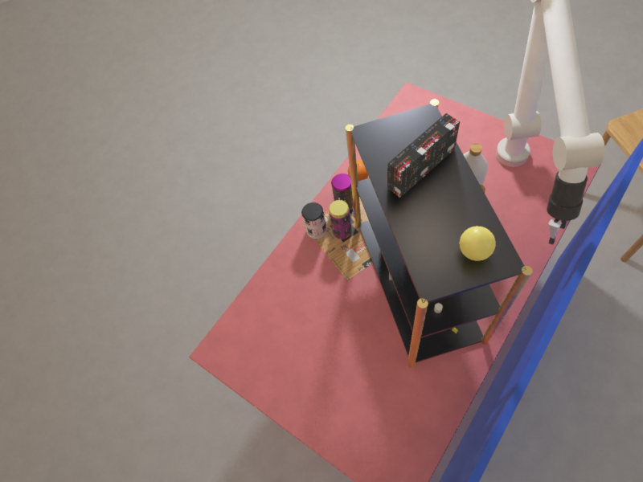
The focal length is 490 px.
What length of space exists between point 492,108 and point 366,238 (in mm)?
1475

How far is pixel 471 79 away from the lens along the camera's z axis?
106.91 inches

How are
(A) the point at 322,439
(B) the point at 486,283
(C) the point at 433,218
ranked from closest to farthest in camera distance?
(B) the point at 486,283 < (C) the point at 433,218 < (A) the point at 322,439

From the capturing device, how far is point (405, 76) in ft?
9.116

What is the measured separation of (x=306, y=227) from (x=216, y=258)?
3.147 ft

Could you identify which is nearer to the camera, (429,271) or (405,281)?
(429,271)

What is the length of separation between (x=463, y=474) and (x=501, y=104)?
78.79 inches

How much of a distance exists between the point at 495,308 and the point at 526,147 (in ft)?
2.273

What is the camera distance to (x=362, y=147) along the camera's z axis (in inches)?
44.93

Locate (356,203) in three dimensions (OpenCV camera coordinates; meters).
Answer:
(0.102, -0.110, 1.449)

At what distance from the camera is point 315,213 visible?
147.4cm

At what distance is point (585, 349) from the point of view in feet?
6.473

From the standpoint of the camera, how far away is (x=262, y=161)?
260.8cm

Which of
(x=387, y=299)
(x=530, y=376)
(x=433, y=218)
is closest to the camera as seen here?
(x=433, y=218)

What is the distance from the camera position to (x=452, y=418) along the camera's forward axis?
1277mm

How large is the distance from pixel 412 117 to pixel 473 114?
674 millimetres

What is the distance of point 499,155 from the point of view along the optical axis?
63.46 inches

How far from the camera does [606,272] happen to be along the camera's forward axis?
6.933 ft

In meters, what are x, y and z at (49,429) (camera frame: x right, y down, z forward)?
(-1.135, 0.786, 2.062)

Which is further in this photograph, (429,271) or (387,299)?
(387,299)

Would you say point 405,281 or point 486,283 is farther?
point 405,281

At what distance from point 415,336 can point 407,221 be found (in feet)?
0.876

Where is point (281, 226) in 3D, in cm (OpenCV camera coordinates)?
(-19.3, -6.8, 240.2)
